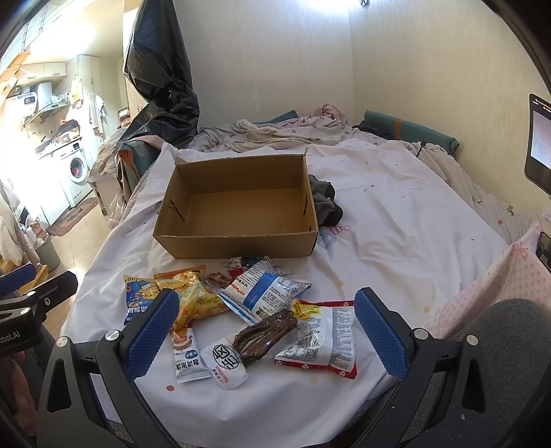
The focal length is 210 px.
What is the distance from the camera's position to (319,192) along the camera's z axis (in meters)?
0.50

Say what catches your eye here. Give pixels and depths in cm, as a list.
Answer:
- orange bag (197,295): 28.4 cm
- blue bag (137,299): 27.9 cm
- round white pack (224,365): 21.9 cm
- red-edged pack (324,337): 22.1 cm
- empty cardboard box (237,206): 47.4 cm
- white-and-blue pack (264,292): 29.0 cm

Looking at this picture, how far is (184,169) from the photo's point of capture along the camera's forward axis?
1.412ft

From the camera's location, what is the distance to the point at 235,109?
162.7 centimetres

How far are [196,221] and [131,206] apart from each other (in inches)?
12.53

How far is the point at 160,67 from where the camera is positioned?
2.692 ft

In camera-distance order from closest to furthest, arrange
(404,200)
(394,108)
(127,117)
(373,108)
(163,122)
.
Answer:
1. (404,200)
2. (163,122)
3. (394,108)
4. (373,108)
5. (127,117)

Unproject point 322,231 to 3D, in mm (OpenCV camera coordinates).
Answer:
(126, 4, 472)

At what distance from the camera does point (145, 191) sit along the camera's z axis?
2.013 feet

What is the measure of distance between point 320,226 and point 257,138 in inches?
32.49

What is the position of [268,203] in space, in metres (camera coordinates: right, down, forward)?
(0.004, -0.059, 0.474)

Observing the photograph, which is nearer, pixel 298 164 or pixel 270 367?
pixel 270 367

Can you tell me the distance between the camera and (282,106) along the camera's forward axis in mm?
1665

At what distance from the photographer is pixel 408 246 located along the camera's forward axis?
36.8cm

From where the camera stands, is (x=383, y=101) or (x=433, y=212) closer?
(x=433, y=212)

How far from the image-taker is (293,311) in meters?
0.27

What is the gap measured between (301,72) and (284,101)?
333 millimetres

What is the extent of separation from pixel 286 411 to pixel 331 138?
1.18m
